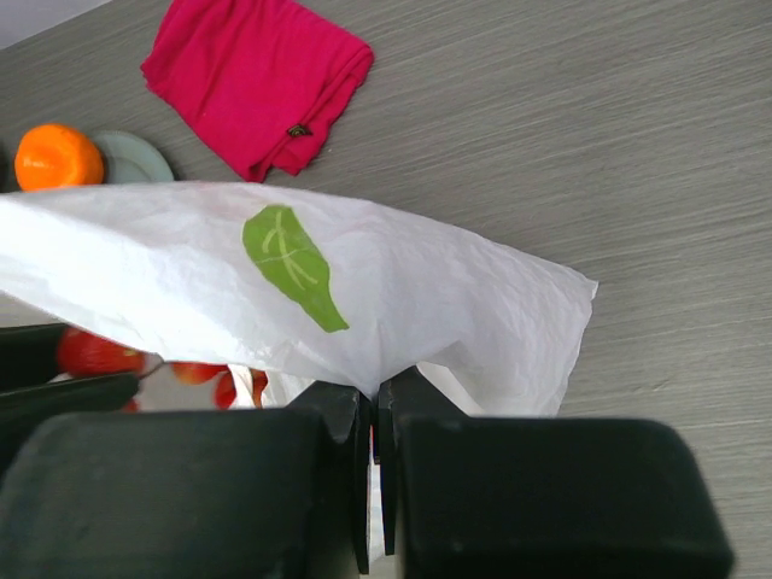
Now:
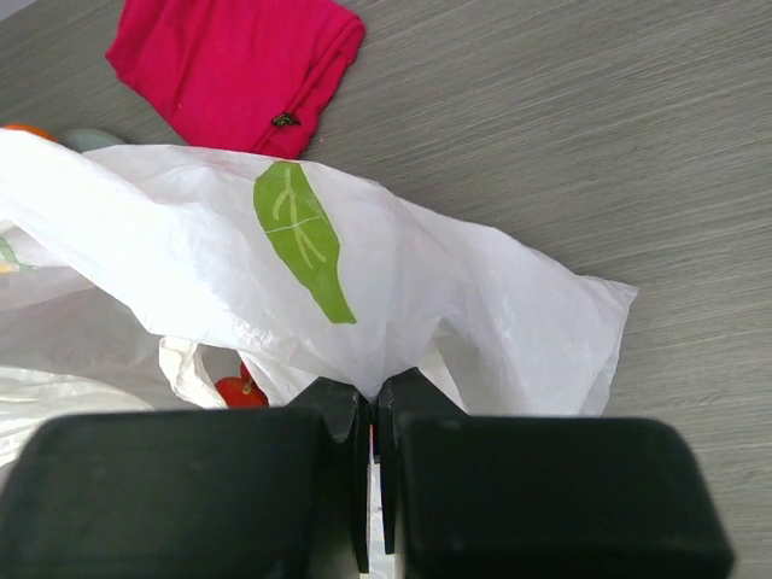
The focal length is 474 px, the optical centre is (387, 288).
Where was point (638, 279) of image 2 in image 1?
[602, 280]
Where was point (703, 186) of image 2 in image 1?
[659, 202]
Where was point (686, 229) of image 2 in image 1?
[644, 238]
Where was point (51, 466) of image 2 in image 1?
on the gripper
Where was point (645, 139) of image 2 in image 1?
[611, 160]
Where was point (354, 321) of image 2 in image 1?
moved
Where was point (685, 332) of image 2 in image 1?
[642, 326]
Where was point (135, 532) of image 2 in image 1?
on the gripper
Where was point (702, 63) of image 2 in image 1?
[659, 99]
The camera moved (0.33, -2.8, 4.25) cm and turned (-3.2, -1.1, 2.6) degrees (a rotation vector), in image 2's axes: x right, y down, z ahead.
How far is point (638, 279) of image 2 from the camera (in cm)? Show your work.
In image 1: (602, 280)
Lens distortion: small
Without the rotation = (602, 280) rotated by (3.2, 1.1, -2.6) degrees = (613, 243)
Parallax in y = 243 - 279 = -36 px
Pixels from centre = 243 - 288 = -45 px
Depth = (focal length * move down - pixels from centre * move ahead) / parallax = (474 * (-2.8) - (-45) * 4.25) / (-36) = (-1327.2 - (-191.25)) / (-36) = -1135.95 / (-36) = 31.6 cm
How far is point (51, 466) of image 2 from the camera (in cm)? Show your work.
In image 1: it moves with the camera, so can't triangulate
Depth ≈ 3.2 cm
